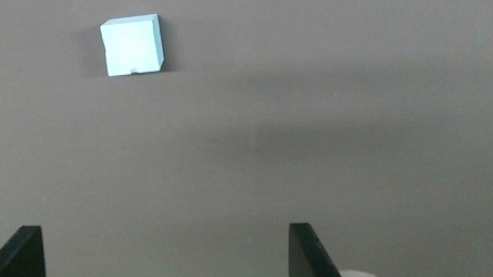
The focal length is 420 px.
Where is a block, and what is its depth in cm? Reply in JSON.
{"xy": [131, 39], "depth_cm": 47.5}
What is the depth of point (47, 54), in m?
0.538
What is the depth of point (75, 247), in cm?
61.5
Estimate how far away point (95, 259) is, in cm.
62.1
